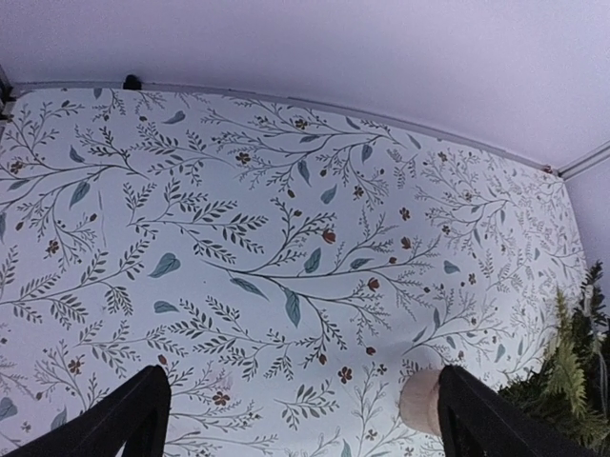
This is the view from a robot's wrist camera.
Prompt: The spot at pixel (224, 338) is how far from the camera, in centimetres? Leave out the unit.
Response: 28.3

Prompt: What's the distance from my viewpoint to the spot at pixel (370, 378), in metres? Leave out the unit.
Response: 0.318

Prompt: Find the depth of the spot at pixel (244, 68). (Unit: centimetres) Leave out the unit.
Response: 36.4

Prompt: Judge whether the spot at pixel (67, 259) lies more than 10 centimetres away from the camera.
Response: yes

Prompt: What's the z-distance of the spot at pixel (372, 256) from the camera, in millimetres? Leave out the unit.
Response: 367

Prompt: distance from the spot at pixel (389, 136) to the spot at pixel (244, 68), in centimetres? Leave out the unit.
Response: 22.1

